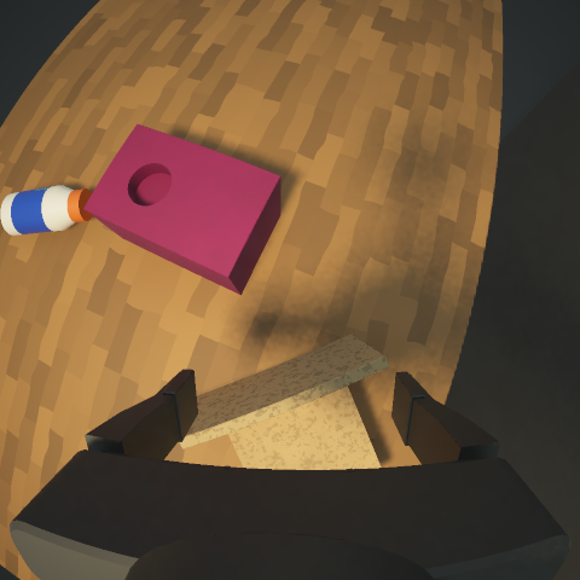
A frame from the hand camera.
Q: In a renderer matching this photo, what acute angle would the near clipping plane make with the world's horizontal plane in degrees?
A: 10 degrees.
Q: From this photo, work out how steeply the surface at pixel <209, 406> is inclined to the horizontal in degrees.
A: 75 degrees.
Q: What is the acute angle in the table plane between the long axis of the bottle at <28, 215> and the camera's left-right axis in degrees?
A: 1 degree.
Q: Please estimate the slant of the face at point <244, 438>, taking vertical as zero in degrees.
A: 90 degrees.
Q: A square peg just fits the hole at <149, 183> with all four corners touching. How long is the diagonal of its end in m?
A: 0.03 metres.
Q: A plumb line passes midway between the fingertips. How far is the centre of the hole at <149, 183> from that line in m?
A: 0.17 metres.
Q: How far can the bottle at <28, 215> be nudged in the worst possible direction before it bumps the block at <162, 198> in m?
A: 0.03 metres.
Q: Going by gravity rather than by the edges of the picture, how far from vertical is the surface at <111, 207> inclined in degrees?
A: 90 degrees.
